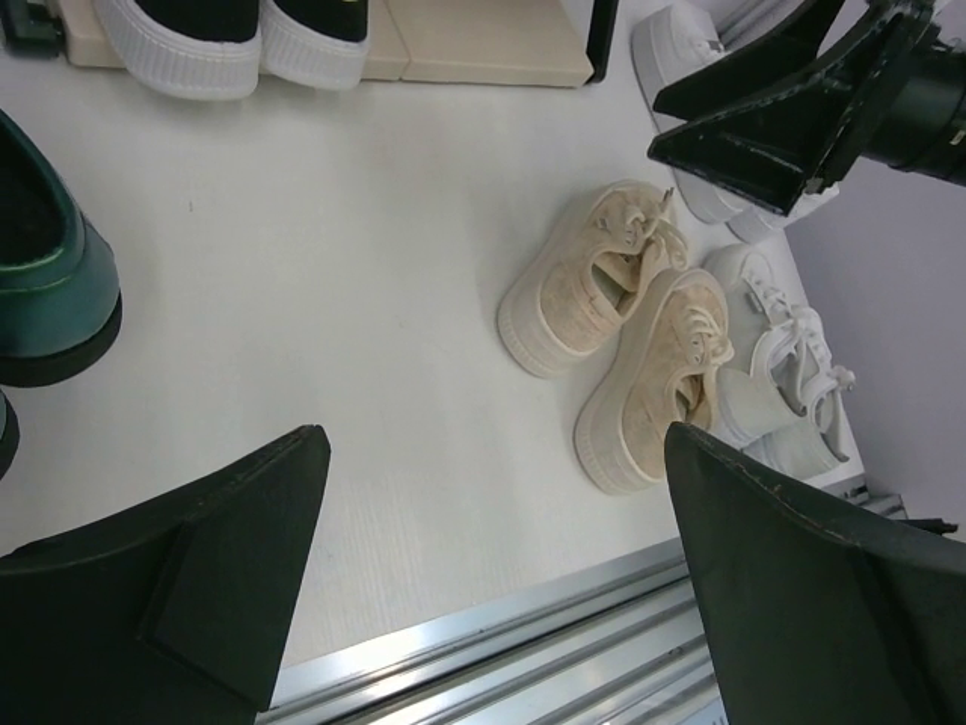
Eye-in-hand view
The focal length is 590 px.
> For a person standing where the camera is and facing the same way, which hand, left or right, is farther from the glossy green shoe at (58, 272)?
Right
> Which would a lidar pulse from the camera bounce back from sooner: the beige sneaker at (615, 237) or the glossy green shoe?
The glossy green shoe
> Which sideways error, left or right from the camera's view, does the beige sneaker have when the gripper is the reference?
Right
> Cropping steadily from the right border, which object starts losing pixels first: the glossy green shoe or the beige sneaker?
The beige sneaker
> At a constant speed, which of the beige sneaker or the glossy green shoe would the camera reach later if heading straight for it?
The beige sneaker
